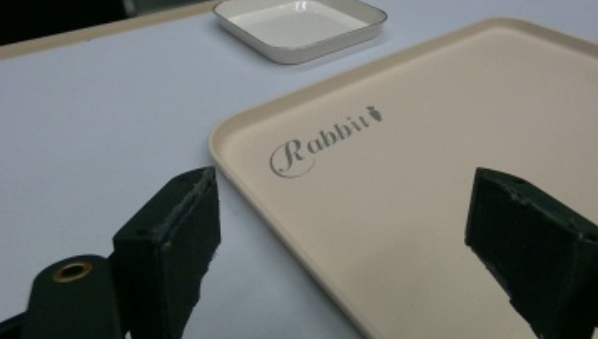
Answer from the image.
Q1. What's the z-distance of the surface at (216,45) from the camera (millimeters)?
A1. approximately 379 millimeters

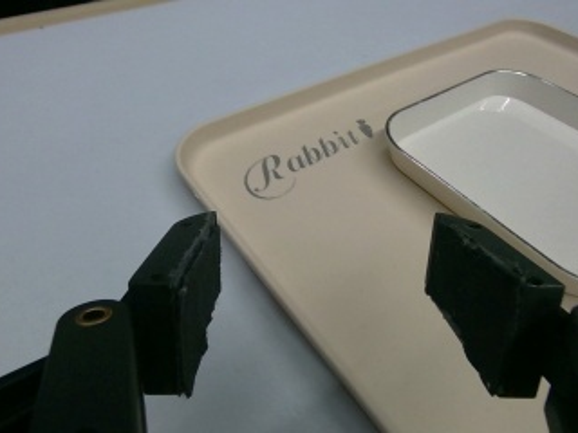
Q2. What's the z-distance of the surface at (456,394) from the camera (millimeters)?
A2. approximately 156 millimeters

